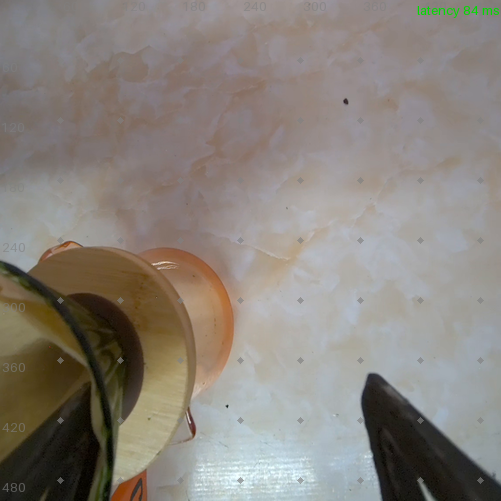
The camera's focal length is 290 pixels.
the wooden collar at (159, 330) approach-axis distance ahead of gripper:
3cm
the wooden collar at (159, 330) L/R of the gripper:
left
